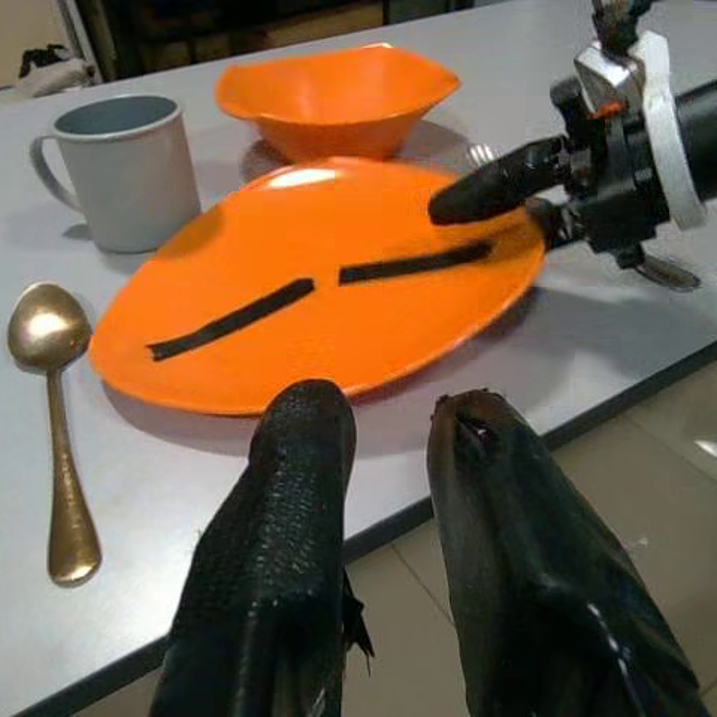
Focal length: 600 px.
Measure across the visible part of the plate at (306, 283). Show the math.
Real span ~ 23.1 cm
Edge pixels: (99, 323), (541, 238)
Span in the image = sqrt((541 - 99)**2 + (323 - 238)**2) = 450 px
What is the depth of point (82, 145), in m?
0.343
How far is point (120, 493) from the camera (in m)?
0.250
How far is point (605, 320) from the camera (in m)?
0.314
